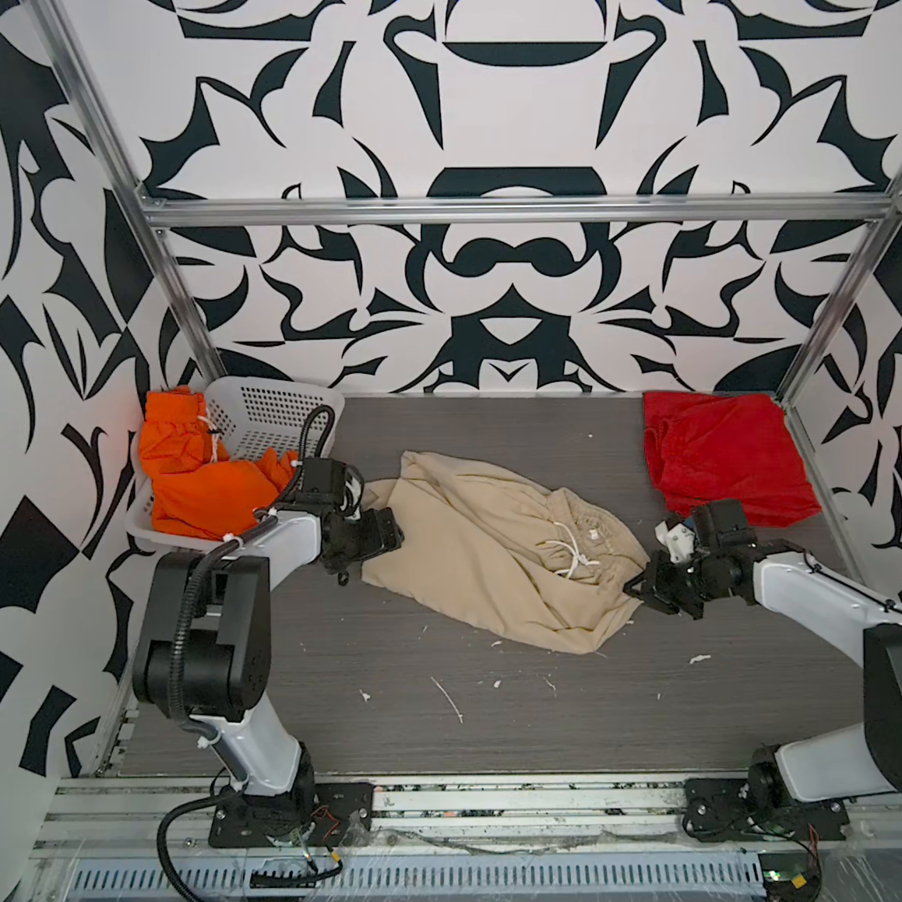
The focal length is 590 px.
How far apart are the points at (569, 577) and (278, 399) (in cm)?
63.6
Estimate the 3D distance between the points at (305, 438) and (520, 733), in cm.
50.6
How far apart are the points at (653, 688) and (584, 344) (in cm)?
65.9
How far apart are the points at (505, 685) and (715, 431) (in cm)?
61.7
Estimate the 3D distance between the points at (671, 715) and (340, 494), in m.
0.568
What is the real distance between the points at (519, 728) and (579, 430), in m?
0.568
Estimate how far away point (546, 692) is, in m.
0.861
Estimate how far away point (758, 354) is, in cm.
122.3
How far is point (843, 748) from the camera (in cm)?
55.7
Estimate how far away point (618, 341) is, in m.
1.189
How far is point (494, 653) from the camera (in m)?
0.897
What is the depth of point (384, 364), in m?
1.231
